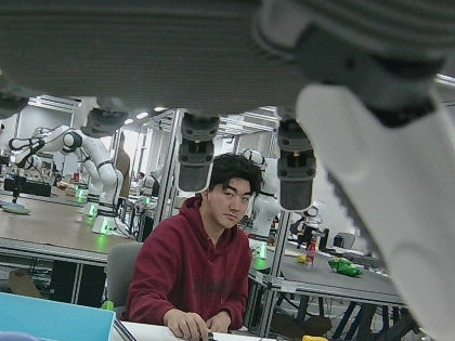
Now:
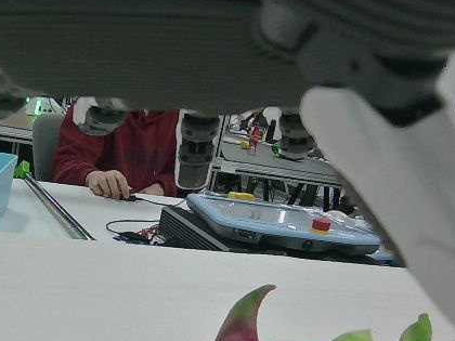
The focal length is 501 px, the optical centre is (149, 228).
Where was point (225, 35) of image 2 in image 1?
on the gripper
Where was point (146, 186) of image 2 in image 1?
[214, 315]
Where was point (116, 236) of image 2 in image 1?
out of view
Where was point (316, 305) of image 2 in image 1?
out of view
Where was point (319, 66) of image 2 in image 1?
on the gripper
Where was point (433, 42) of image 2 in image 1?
on the gripper
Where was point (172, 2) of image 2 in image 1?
on the gripper
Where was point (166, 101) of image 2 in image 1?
on the gripper
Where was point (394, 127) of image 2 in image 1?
on the gripper
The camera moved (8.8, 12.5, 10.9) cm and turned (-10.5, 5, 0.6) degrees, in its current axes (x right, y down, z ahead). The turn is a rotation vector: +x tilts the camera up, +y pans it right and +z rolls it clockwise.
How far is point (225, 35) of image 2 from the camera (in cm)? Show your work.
Match in image 1: it moves with the camera, so can't triangulate
Estimated depth ≈ 8.4 cm
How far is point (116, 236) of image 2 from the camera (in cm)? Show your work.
Match in image 1: out of view, so can't triangulate
Estimated depth ≈ 93.9 cm
